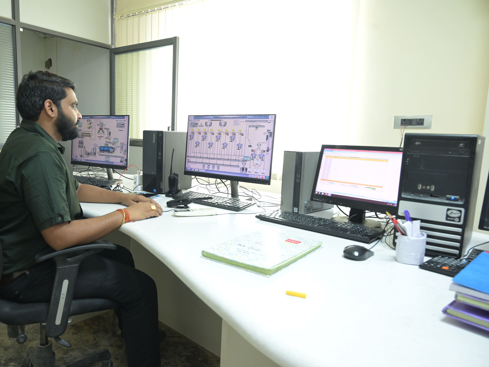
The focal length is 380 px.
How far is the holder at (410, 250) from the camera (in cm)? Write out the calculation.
Endpoints: (420, 233), (420, 264)
Physical span ~ 8.4 cm
Apparent span = 264 - 233 = 31 px
Depth = focal length * physical span / apparent span = 380 * 8.4 / 31 = 103.0 cm
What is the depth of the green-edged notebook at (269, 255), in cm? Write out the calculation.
Endpoints: (202, 254), (321, 242)
Physical span ~ 34.2 cm
Apparent span = sqrt((321 - 202)**2 + (254 - 242)**2) = 120 px
Depth = focal length * physical span / apparent span = 380 * 34.2 / 120 = 108.3 cm
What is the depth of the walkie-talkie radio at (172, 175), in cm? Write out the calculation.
Endpoints: (174, 149), (172, 195)
Physical span ~ 23.9 cm
Apparent span = sqrt((174 - 172)**2 + (195 - 149)**2) = 46 px
Depth = focal length * physical span / apparent span = 380 * 23.9 / 46 = 197.4 cm
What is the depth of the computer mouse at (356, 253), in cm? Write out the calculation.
Endpoints: (343, 250), (373, 255)
Physical span ~ 8.5 cm
Apparent span = sqrt((373 - 343)**2 + (255 - 250)**2) = 30 px
Depth = focal length * physical span / apparent span = 380 * 8.5 / 30 = 107.7 cm
